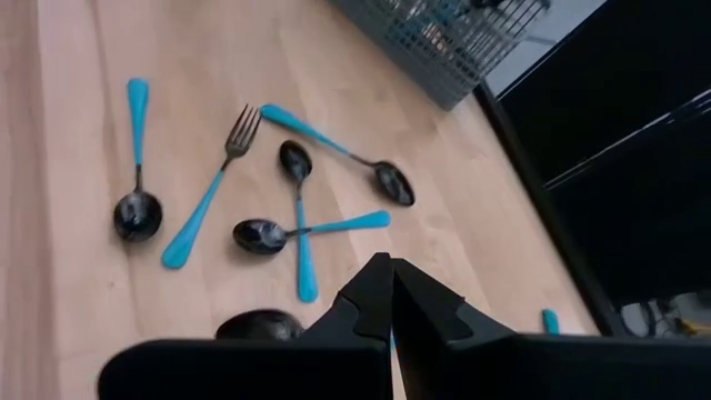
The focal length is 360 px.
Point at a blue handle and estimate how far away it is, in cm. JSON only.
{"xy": [137, 87], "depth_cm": 33.8}
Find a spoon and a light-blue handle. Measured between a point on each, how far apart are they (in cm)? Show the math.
Spoon: pixel (139, 210), depth ≈ 27.5 cm
Light-blue handle: pixel (176, 253), depth ≈ 28.7 cm
Difference across the image ≈ 4.1 cm
Depth difference = 28.7 − 27.5 = 1.2 cm
Straight-line distance = √(difference across the image² + depth difference²) = √(4.1² + 1.2²) = 4.3 cm
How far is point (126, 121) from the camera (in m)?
0.320
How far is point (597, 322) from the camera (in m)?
0.457
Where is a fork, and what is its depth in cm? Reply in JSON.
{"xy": [242, 132], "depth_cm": 36.4}
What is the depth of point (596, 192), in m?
1.323
